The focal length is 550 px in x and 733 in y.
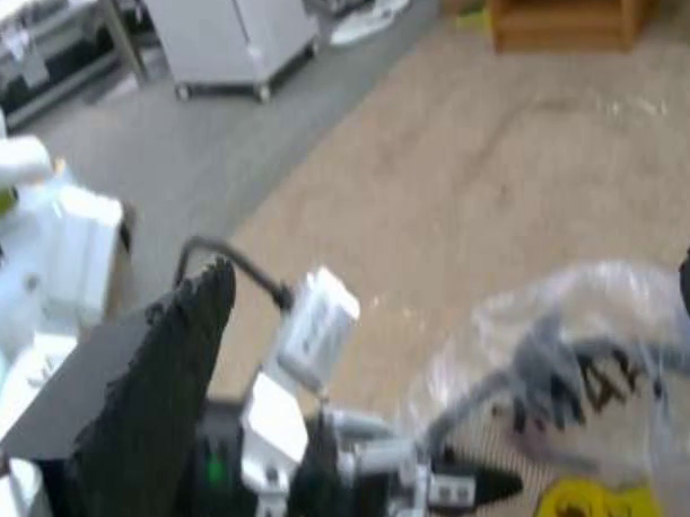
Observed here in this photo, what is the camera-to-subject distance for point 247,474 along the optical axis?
0.845 ft

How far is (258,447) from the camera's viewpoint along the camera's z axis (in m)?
0.259

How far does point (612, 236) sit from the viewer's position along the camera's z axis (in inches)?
38.34

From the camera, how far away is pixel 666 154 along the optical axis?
1.077 meters

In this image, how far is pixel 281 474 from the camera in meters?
0.258

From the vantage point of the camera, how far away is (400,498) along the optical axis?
0.264 meters

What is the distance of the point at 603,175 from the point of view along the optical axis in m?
1.108

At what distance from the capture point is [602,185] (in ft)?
3.559

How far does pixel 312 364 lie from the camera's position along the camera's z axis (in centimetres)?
29.0
